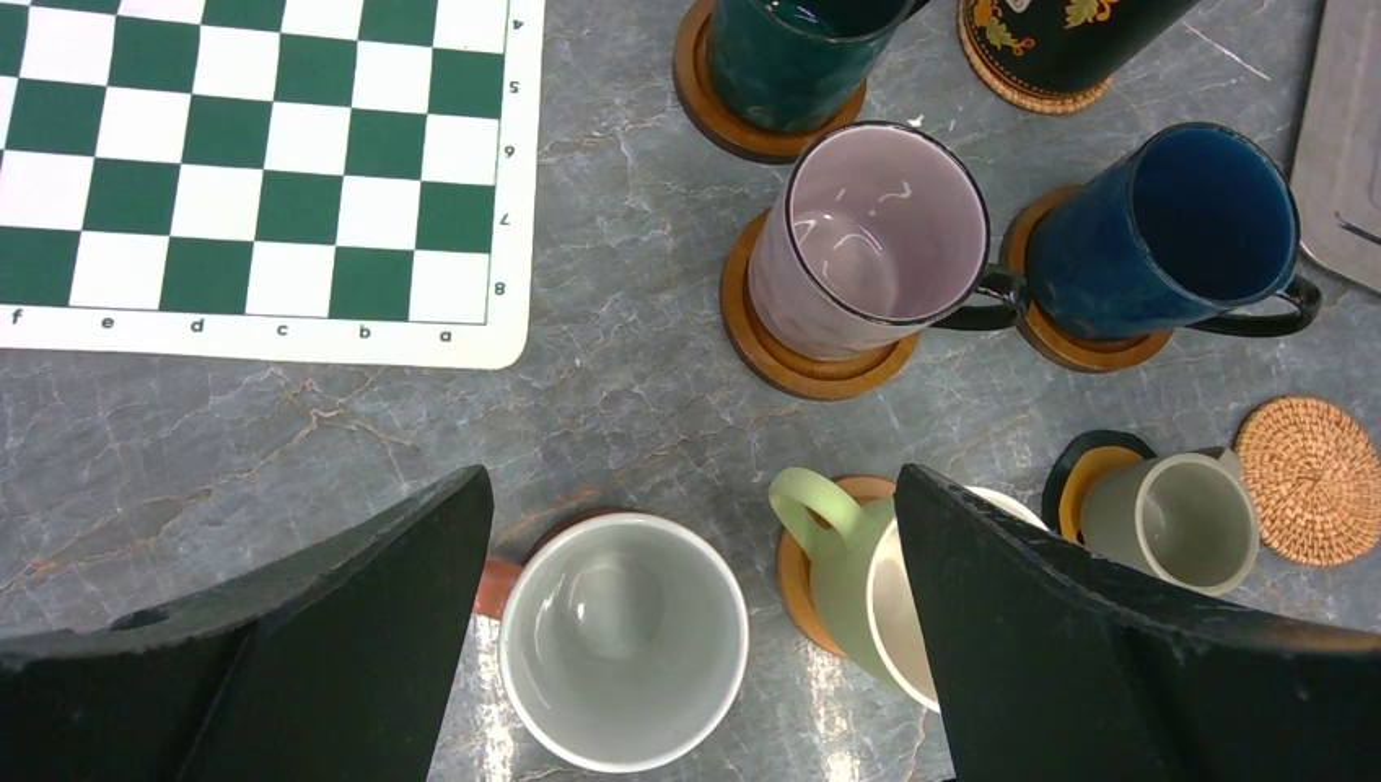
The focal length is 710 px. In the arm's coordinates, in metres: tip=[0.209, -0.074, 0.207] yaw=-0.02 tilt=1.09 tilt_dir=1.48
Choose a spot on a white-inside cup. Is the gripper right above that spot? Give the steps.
White-inside cup: at (622, 660)
Going straight down, the gripper lands at: (637, 513)
Offset right in the picture ≈ -0.007 m
Offset up in the picture ≈ -0.065 m
Picture right, in the arm's axes = (cos(yaw), sin(yaw)) = (cos(-0.02), sin(-0.02)) = (1.000, -0.020)
Picture up, in the arm's axes = (-sin(yaw), cos(yaw)) = (0.020, 1.000)
Move = offset right × picture right + offset up × picture up = -0.007 × (1.000, -0.020) + (-0.065) × (0.020, 1.000) = (-0.008, -0.065) m
New position = tip + move = (0.209, -0.074) + (-0.008, -0.065) = (0.201, -0.139) m
Distance to move = √((-0.008)² + (-0.065)²) = 0.065 m
Lined up (within 0.02 m)? 0.065 ≥ 0.02, so no
